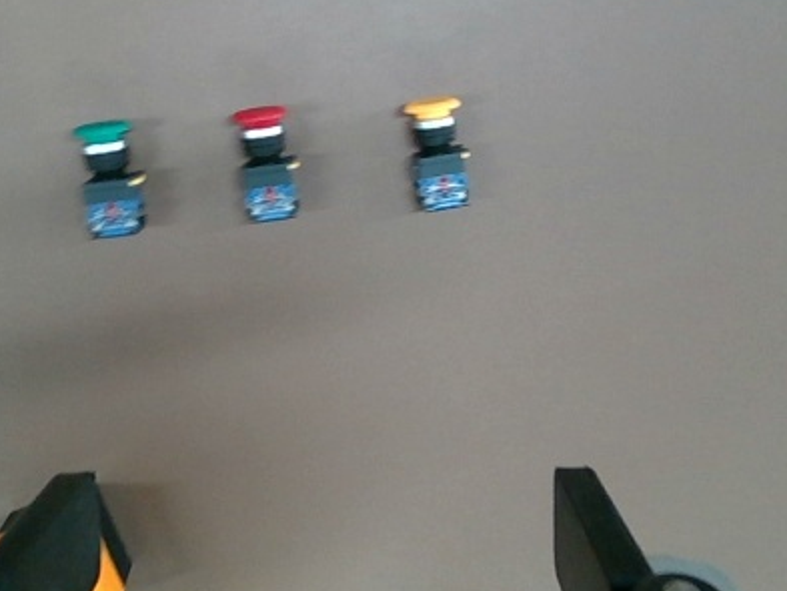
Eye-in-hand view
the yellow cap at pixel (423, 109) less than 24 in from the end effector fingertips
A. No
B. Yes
B. Yes
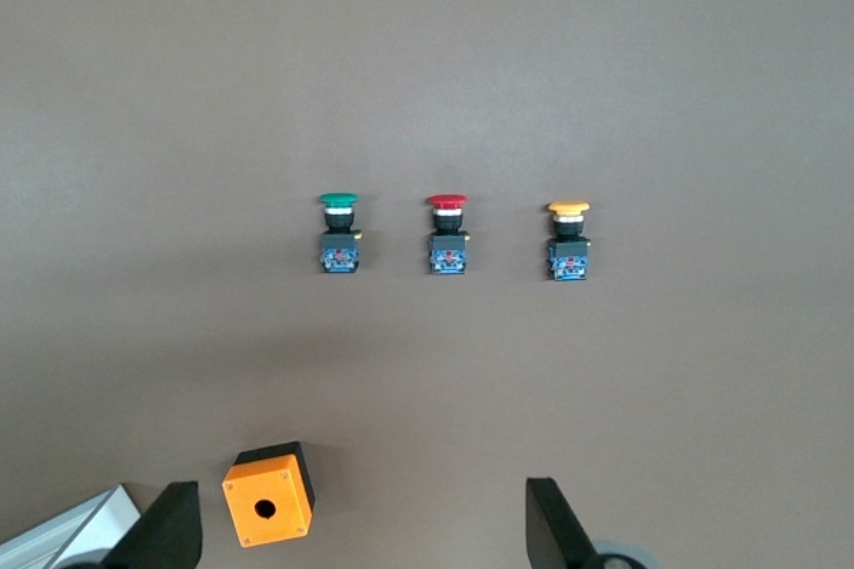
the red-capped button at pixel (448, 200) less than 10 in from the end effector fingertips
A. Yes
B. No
B. No
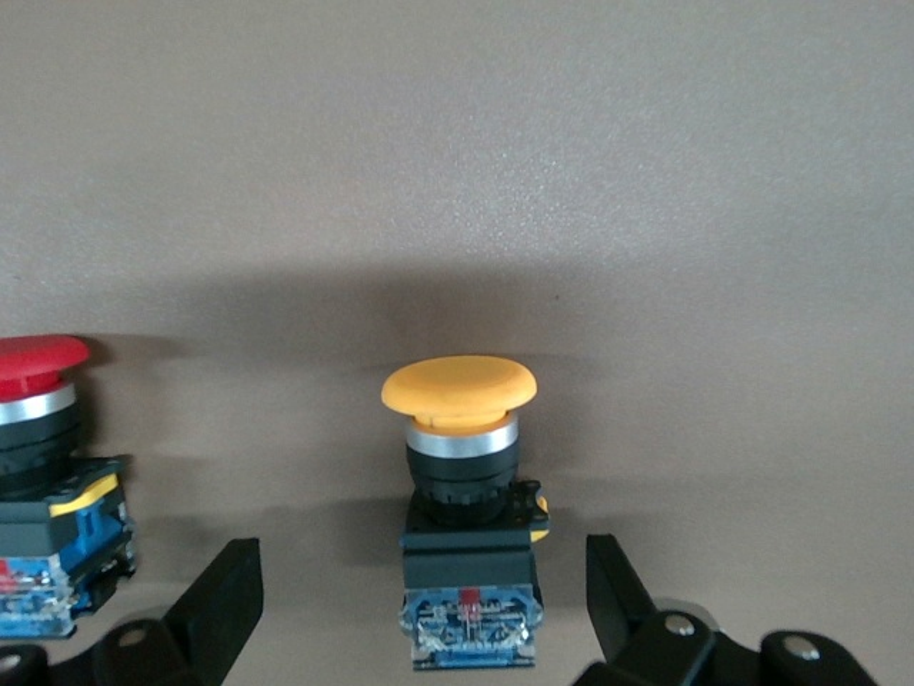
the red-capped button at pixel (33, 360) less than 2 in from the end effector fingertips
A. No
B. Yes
A. No
